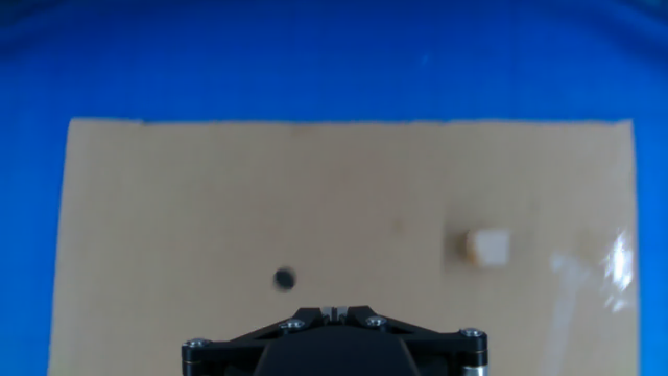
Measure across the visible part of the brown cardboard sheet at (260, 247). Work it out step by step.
Actual size ≈ 57.8 cm
Edges: (58, 247), (634, 247)
Size in pixels = 634 - 58 = 576 px
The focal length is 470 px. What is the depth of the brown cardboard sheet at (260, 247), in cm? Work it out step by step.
Depth = focal length × actual size / size in pixels = 470 × 57.8 / 576 = 47.2 cm
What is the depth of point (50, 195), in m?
0.48
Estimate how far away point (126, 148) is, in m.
0.49
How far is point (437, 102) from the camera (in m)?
0.49
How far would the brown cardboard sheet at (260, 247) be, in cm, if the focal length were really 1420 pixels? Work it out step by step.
Depth = focal length × actual size / size in pixels = 1420 × 57.8 / 576 = 142.5 cm
